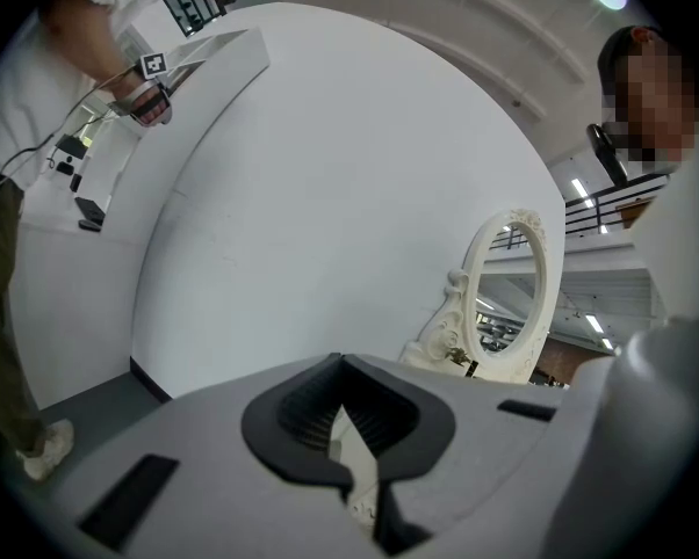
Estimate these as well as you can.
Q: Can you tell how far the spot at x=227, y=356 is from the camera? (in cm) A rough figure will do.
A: Approx. 53 cm.
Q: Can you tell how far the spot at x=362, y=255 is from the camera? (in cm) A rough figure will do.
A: Approx. 56 cm.
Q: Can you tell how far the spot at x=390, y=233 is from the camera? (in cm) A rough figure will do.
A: Approx. 56 cm.
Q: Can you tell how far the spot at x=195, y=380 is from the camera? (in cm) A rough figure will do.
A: Approx. 52 cm.
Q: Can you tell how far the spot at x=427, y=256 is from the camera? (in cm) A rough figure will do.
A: Approx. 58 cm.
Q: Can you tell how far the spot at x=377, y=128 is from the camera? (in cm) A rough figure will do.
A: Approx. 55 cm.
